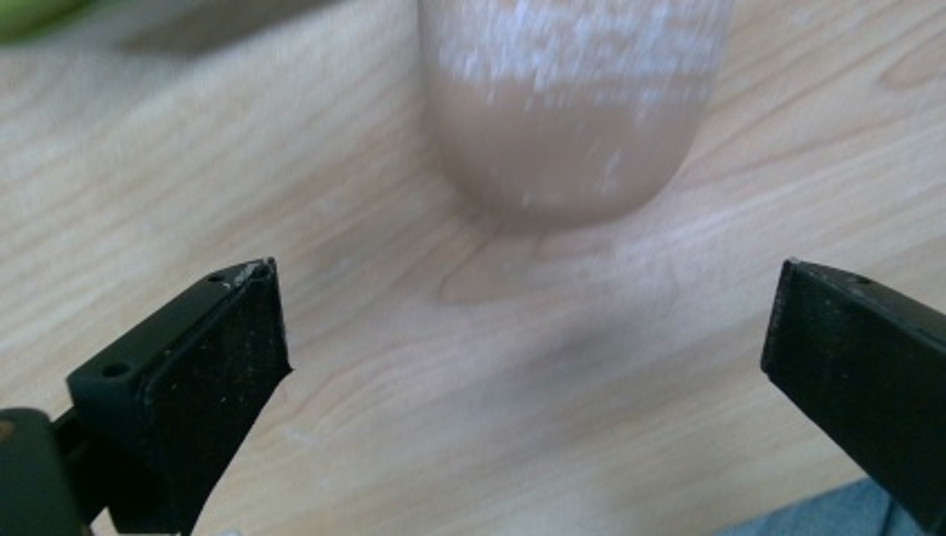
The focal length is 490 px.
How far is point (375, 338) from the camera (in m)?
0.14
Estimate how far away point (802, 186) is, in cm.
11.9
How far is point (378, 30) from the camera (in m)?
0.10
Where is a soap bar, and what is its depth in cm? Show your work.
Position in the image: (570, 81)
Endpoints: (433, 113), (701, 113)
Size in the image = 701 − 433 = 268 px
Actual size ≈ 5.0 cm
Depth = focal length × actual size ÷ size in the image = 490 × 5.0 ÷ 268 = 9.1 cm
